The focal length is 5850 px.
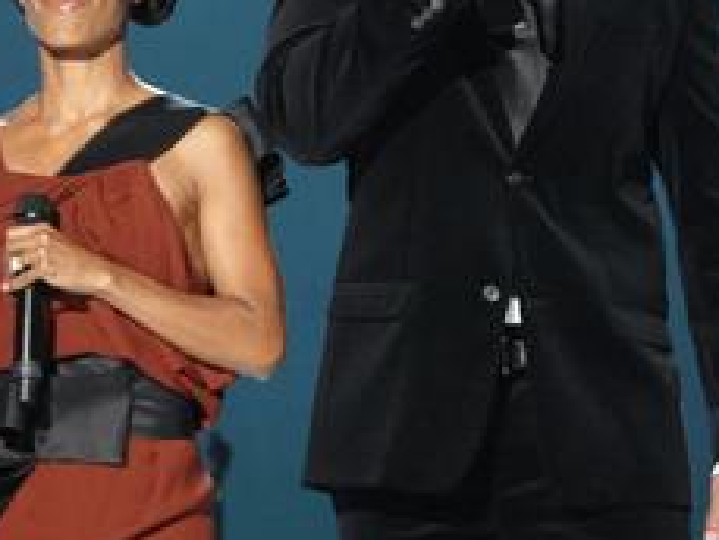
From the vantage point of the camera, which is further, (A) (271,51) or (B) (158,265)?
(B) (158,265)

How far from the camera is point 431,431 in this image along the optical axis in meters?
5.35

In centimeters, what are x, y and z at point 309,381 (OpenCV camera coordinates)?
(-13, 29, 1532)

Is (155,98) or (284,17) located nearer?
(284,17)

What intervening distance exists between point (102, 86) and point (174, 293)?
1.20 feet

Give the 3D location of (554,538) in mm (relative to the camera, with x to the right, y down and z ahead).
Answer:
(178, 246, 5365)

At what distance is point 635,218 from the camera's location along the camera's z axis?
18.4 feet

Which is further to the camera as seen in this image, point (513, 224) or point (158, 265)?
point (158, 265)

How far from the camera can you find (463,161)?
555 centimetres

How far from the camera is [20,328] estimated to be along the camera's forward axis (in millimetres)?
6271

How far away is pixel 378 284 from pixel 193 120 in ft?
3.81

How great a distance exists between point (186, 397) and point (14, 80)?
8.87 m

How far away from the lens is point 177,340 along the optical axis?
6.45 m

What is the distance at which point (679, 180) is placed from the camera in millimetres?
5721

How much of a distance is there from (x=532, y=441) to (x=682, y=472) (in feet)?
0.83

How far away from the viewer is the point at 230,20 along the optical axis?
15.4 metres

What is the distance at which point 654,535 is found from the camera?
541 cm

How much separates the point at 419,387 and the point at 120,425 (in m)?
1.04

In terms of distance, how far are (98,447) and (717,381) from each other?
988 millimetres

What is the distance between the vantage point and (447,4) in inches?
201

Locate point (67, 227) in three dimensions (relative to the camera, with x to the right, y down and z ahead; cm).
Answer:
(-33, -5, 653)
